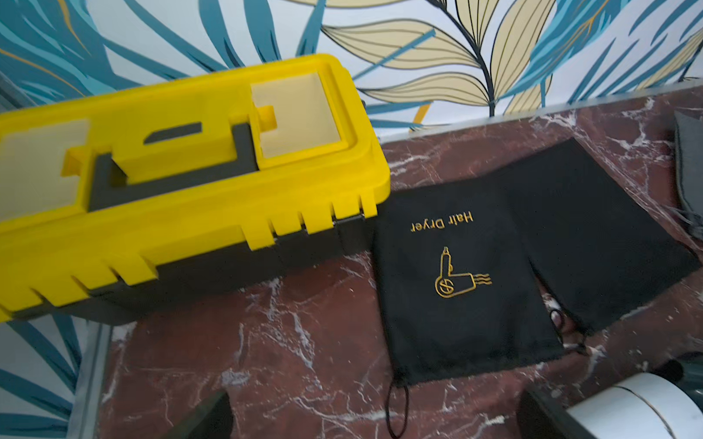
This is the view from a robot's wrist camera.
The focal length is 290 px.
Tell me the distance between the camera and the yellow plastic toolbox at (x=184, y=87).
Somewhere near 302 millimetres.

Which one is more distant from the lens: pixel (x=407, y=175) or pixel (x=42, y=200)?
My answer is pixel (x=407, y=175).

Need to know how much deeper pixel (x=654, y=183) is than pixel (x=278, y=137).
170 millimetres behind.

